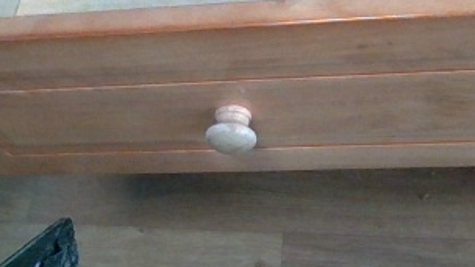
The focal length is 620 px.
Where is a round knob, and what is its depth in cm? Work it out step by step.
Position in the image: (230, 135)
Edges: (232, 105), (232, 153)
Span in pixels = 153 - 105 = 48 px
Physical span ≈ 2.4 cm
Distance = focal length · physical span / span in pixels = 620 · 2.4 / 48 = 31.0 cm
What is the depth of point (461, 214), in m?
0.618
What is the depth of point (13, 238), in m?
0.672
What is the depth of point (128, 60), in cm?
27.4
